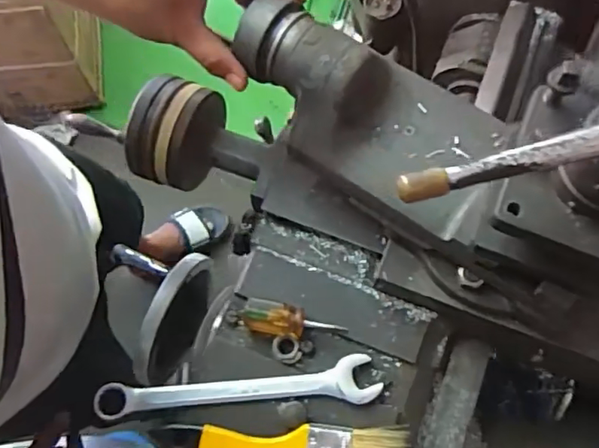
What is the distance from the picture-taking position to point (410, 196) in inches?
10.41

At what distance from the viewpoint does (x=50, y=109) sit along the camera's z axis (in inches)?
59.88

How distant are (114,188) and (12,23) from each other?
0.677 metres

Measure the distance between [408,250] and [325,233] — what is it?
80 millimetres

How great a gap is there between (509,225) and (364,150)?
0.413ft

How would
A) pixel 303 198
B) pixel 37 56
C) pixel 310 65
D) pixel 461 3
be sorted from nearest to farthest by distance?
pixel 310 65 → pixel 303 198 → pixel 461 3 → pixel 37 56

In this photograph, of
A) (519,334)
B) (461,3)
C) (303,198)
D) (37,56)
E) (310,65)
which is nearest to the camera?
(310,65)

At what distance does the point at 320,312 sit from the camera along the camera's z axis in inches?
18.56

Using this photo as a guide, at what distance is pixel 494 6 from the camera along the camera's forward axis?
632 mm

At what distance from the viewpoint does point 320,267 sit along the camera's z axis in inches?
19.06

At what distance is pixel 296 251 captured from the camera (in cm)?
49.0

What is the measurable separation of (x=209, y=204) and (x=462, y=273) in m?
1.097

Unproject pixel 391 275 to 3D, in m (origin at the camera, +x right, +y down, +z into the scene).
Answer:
(0.074, 0.041, 0.445)

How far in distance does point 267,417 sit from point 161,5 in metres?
0.319

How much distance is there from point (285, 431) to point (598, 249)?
25.9 centimetres

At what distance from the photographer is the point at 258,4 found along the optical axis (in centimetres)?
39.8

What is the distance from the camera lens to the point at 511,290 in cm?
39.7

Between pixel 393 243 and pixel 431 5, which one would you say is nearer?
pixel 393 243

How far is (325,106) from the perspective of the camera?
395 millimetres

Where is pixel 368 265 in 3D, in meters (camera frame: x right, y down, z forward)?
(0.059, 0.036, 0.481)

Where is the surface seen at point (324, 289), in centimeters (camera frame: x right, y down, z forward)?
(2.2, 5.6, 47.9)

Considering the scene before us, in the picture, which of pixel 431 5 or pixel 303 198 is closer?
pixel 303 198

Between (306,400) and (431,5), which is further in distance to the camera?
(431,5)
